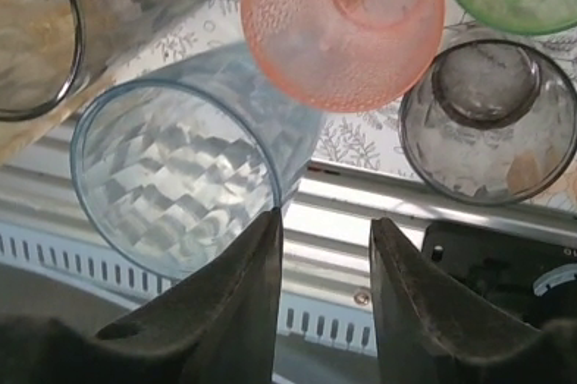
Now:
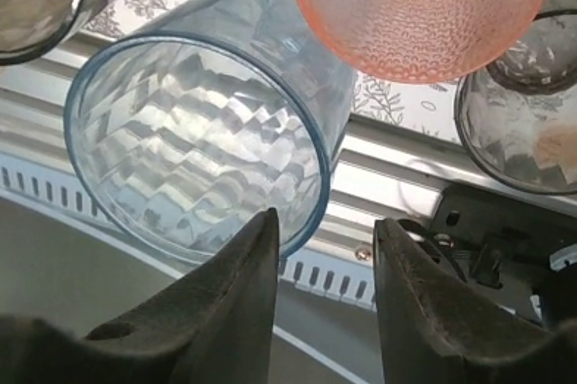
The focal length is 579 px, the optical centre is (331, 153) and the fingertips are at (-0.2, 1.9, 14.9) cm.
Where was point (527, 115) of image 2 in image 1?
[482, 145]
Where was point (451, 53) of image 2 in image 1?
[386, 86]
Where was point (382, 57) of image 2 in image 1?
[329, 95]
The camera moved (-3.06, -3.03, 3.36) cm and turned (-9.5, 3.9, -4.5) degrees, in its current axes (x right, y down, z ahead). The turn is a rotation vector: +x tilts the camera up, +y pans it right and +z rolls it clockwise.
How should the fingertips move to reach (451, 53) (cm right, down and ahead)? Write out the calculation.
In image 1: (386, 86)
Lens distortion: small
Without the rotation = (386, 86) rotated by (9.5, -3.9, 4.5) degrees = (357, -10)
Parallax in x = 357 - 451 = -94 px
Pixels from centre = 357 - 331 = 26 px
Depth = (focal length × move right - pixels from centre × move ahead) / parallax = (579 × (-3.06) - 26 × 3.36) / (-94) = (-1771.74 - 87.36) / (-94) = -1859.1 / (-94) = 19.8 cm
Right of the camera = (x - centre x) × depth / focal length = (451 - 331) × 19.8 / 579 = 4.1 cm
Down from the camera = (y - centre y) × depth / focal length = (53 - 153) × 19.8 / 579 = -3.4 cm
From the fingertips = (right, down, depth) - fingertips = (4.1, -3.4, 19.8) - (-0.2, 1.9, 14.9) = (4.3, -5.3, 4.9) cm
Between the fingers? no
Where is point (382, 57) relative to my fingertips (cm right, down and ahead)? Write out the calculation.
In image 1: (329, 95)
Lens distortion: small
Without the rotation = (329, 95) rotated by (9.5, -3.9, 4.5) degrees = (297, -6)
Parallax in x = 297 - 382 = -85 px
Pixels from centre = 297 - 331 = -34 px
Depth = (focal length × move right - pixels from centre × move ahead) / parallax = (579 × (-3.06) - (-34) × 3.36) / (-85) = (-1771.74 - (-114.24)) / (-85) = -1657.5 / (-85) = 19.5 cm
Right of the camera = (x - centre x) × depth / focal length = (382 - 331) × 19.5 / 579 = 1.7 cm
Down from the camera = (y - centre y) × depth / focal length = (57 - 153) × 19.5 / 579 = -3.2 cm
From the fingertips = (right, down, depth) - fingertips = (1.7, -3.2, 19.5) - (-0.2, 1.9, 14.9) = (1.9, -5.1, 4.6) cm
Between the fingers? no
